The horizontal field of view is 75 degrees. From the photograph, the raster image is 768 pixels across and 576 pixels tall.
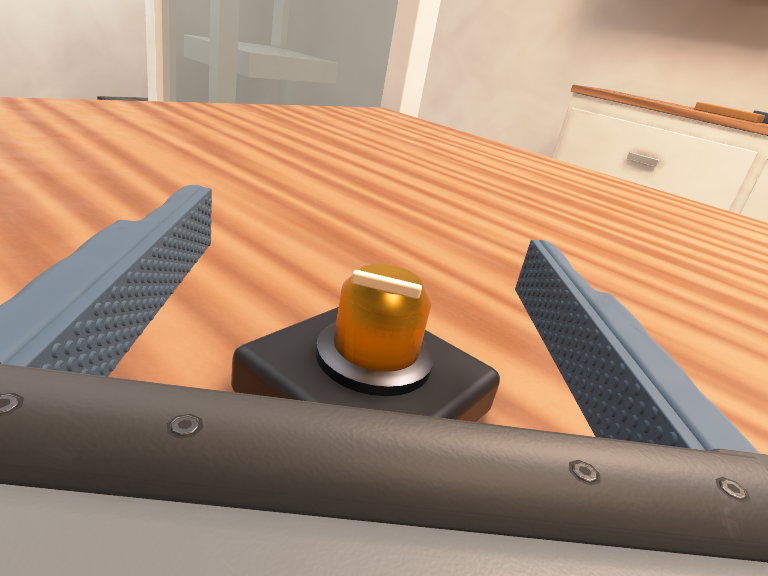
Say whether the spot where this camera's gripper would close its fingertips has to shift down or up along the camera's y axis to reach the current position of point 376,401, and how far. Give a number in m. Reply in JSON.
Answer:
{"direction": "down", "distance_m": 0.064}

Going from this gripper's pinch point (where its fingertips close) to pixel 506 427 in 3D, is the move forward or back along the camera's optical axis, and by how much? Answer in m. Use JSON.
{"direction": "back", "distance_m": 0.126}

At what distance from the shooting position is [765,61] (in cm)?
221.5

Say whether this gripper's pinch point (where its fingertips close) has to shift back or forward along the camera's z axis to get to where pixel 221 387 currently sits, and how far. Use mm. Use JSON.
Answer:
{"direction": "forward", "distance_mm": 21}

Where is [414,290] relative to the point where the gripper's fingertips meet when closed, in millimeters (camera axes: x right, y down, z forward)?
(17, 20, -17)

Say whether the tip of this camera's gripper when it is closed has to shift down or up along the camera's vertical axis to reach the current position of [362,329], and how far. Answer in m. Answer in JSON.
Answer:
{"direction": "down", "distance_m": 0.036}

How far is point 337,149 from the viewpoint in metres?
0.705

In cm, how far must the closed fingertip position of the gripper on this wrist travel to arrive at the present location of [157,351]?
12.1

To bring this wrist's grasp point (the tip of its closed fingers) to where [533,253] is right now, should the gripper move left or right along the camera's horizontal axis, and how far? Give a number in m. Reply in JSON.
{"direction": "right", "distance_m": 0.065}

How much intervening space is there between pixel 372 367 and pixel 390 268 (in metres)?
0.043

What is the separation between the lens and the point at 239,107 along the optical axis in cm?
85.8

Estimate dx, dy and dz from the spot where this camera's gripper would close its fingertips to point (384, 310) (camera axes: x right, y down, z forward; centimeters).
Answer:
(0.5, 2.8, -1.4)

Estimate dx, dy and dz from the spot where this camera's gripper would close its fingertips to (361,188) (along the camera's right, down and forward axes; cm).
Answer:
(-2.0, -9.0, 34.6)

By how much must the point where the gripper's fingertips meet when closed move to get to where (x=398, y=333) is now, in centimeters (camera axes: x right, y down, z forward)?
(1.1, 3.7, -1.0)

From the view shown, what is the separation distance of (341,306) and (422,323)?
0.034m

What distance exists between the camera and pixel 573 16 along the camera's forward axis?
2.651 meters

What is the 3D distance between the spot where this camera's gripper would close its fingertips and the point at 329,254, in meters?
0.177

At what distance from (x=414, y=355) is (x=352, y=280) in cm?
4.4

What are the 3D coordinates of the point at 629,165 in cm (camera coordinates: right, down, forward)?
(102.4, -51.1, 209.9)

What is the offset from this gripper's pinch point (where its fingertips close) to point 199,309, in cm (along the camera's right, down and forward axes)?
(-9.8, 3.1, 7.5)
